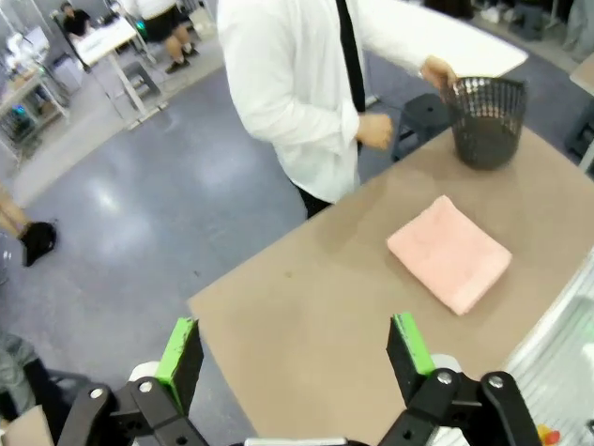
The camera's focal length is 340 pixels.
(1) The point at (x=104, y=359) or the point at (x=48, y=284): which one is nearer the camera? Answer in JSON.
Solution: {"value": "point at (x=104, y=359)"}
(2) how far away is the point at (x=34, y=341) from the camera in this shot
Answer in m. Roughly is fine. Answer in JSON.
Solution: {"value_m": 1.9}
(3) Which sits further from the lens, the point at (x=297, y=53) or the point at (x=146, y=210)? Answer in JSON.
Solution: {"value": "point at (x=146, y=210)"}
(4) What distance is the point at (x=190, y=152) from the camera at? Answer in m. Roughly is fine. Answer in JSON.
Solution: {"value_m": 2.6}
(5) What's the camera depth reading for the point at (x=580, y=118)? Answer in m. Roughly is fine. Answer in JSON.
Solution: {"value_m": 1.8}
(6) How much distance lies between the point at (x=48, y=284) and the point at (x=146, y=210), point to point? Answer in m. Roughly is fine. Answer in JSON.
Solution: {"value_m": 1.0}
